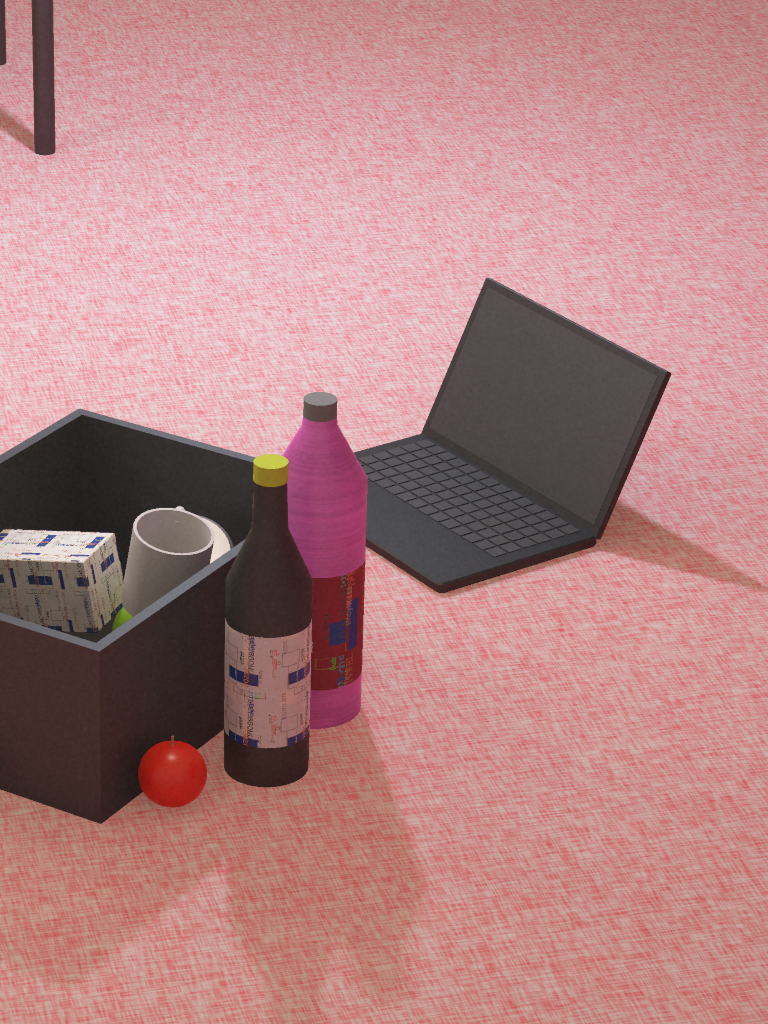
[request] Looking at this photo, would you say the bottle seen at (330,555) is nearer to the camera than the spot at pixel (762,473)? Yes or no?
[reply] yes
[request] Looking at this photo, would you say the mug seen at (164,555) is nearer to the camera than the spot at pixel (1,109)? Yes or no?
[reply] yes
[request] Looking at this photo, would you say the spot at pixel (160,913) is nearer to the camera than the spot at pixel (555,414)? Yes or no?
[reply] yes
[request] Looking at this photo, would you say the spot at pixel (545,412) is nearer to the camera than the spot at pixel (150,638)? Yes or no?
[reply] no
